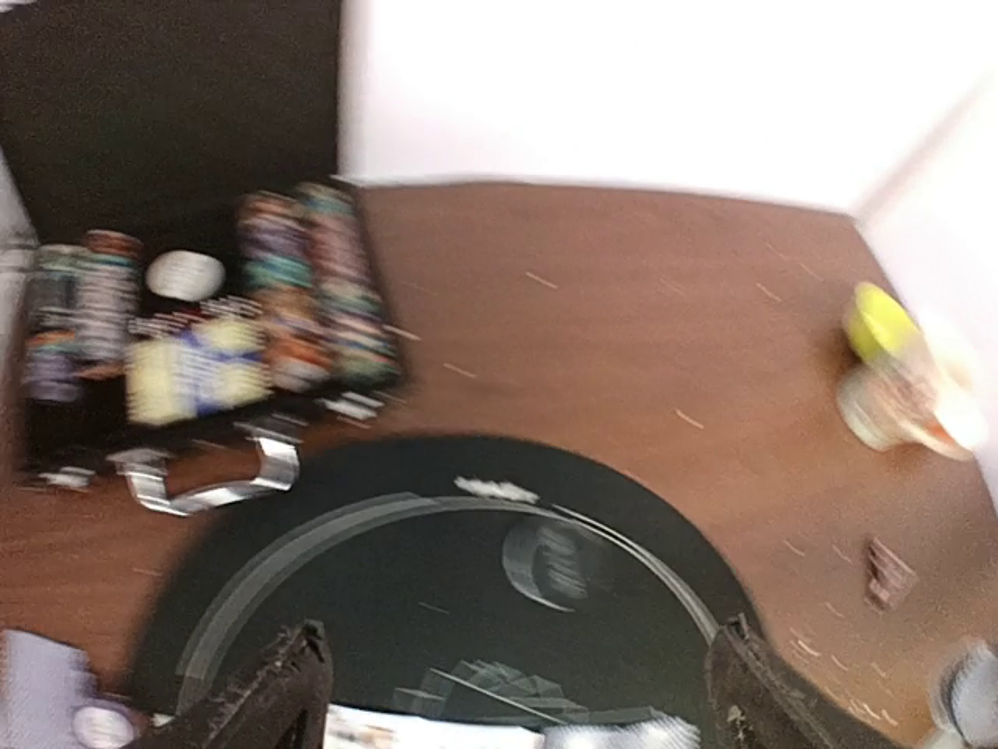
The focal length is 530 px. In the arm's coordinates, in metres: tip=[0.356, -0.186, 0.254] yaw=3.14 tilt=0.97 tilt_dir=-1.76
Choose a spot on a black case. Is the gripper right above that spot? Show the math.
Black case: pixel (150, 113)
Spot straight below the gripper: (424, 657)
Error right in the picture ≈ -0.253 m
Error up in the picture ≈ 0.318 m
Picture right, in the arm's axes = (cos(yaw), sin(yaw)) = (cos(3.14), sin(3.14)) = (-1.000, 0.002)
Picture up, in the arm's axes = (-sin(yaw), cos(yaw)) = (-0.002, -1.000)
Move = error right × picture right + error up × picture up = -0.253 × (-1.000, 0.002) + 0.318 × (-0.002, -1.000) = (0.252, -0.319) m
Goal = tip + move = (0.356, -0.186) + (0.252, -0.319) = (0.608, -0.505) m
Distance to move = √(0.252² + (-0.319)²) = 0.407 m
Lined up (within 0.02 m)? 0.407 ≥ 0.02, so no
